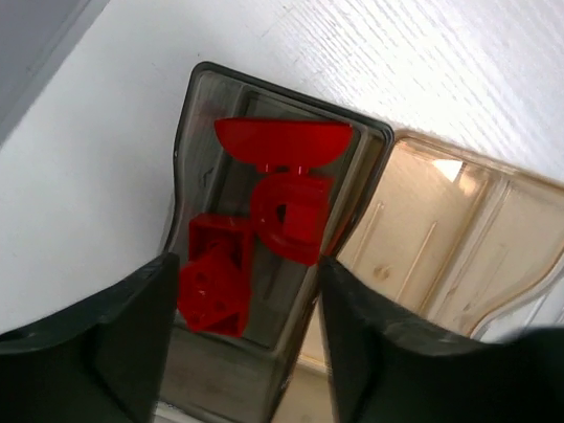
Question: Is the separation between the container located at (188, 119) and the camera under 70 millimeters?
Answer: nope

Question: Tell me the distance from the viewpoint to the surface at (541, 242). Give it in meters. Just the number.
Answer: 0.229

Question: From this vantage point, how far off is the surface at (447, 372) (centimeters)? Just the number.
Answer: 4.7

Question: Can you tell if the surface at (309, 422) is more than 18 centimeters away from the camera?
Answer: yep

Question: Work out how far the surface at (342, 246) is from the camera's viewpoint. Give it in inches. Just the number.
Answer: 7.0

